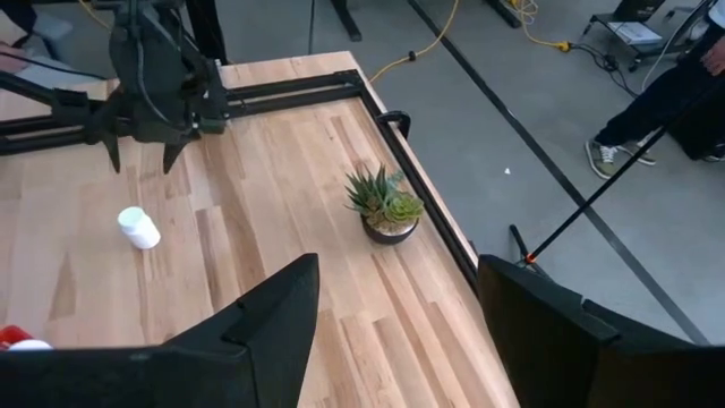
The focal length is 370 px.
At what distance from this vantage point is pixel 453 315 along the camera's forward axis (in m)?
0.604

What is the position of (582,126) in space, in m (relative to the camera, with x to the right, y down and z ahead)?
(1.362, -0.498, 2.335)

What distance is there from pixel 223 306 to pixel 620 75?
3231mm

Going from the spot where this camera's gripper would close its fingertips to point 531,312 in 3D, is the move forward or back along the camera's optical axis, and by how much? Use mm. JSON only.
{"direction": "back", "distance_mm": 32}

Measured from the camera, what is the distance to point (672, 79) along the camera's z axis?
175.5 centimetres

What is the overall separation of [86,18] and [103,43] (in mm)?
298

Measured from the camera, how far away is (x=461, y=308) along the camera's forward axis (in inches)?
24.12

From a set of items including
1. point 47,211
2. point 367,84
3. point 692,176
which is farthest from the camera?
point 692,176

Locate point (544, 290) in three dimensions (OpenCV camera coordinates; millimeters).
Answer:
(38, 19, 80)

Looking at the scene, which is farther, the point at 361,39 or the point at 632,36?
the point at 632,36

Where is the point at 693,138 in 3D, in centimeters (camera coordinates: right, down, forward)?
(204.5, -41.3, 230.0)

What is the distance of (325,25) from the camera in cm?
262.4

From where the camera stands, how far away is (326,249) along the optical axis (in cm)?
64.4

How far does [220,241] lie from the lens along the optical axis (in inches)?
24.66

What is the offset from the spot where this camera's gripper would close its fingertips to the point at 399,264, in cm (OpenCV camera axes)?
(4.3, 8.6, 53.6)

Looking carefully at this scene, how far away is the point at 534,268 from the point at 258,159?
4.348ft

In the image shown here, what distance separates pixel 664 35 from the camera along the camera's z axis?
2.993m

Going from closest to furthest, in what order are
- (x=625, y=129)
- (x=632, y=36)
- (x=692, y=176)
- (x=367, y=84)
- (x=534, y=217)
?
1. (x=367, y=84)
2. (x=534, y=217)
3. (x=625, y=129)
4. (x=692, y=176)
5. (x=632, y=36)

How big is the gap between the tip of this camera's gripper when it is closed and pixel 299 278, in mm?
35

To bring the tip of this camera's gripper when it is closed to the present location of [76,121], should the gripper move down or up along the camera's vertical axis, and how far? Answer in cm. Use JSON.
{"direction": "up", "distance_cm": 11.0}

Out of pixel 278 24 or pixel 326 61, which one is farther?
pixel 278 24

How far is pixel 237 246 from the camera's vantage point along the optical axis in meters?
0.626

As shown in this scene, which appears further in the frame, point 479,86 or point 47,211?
point 479,86

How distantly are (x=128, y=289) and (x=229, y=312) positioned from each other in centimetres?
60.7

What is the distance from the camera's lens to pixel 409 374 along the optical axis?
1.783 ft

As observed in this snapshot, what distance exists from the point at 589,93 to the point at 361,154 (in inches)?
97.02

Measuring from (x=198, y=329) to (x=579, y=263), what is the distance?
1.962 m
